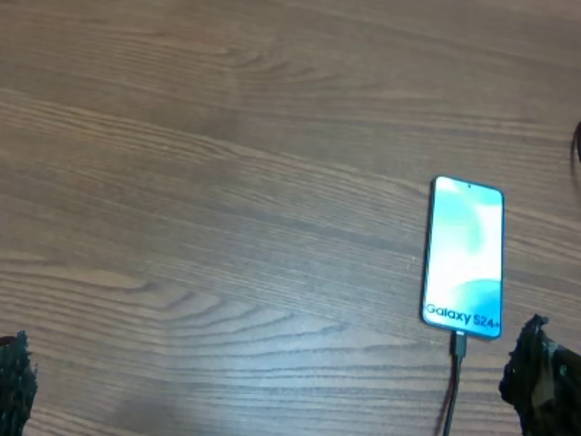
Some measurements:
Query: What's the camera depth reading for the phone near column 464, row 260 in cm? Reply in plain English.
Result: The depth is 46.1 cm.
Query: need width of the phone near column 464, row 260
I need it in cm. Reply in plain English.
Result: About 7.6 cm, judging by the image.
